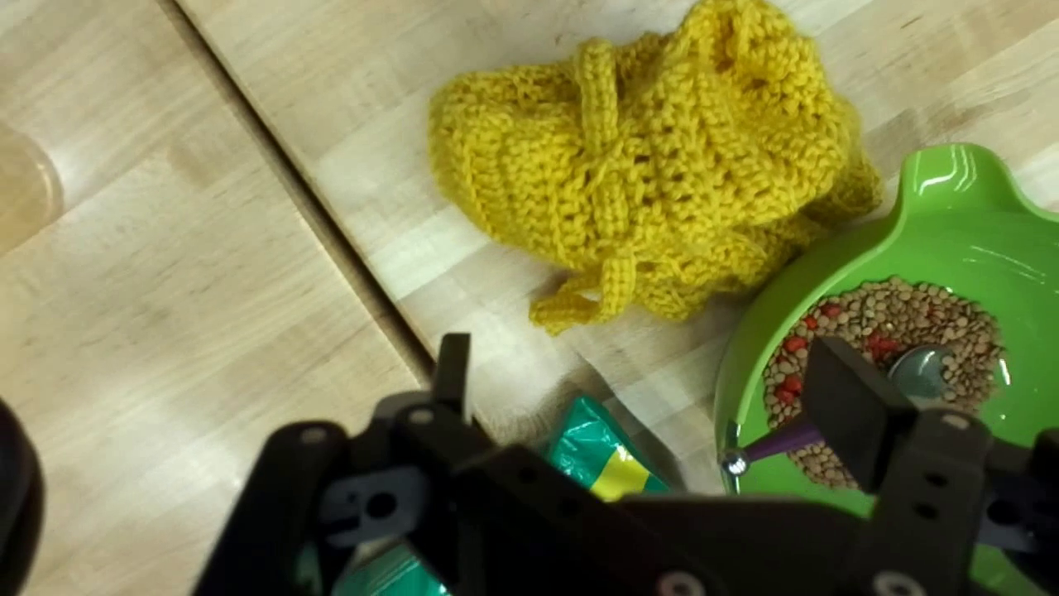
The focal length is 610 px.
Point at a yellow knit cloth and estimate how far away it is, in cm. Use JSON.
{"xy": [656, 160], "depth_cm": 21.9}
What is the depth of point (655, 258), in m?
0.244
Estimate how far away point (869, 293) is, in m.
0.289
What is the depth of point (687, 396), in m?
0.328
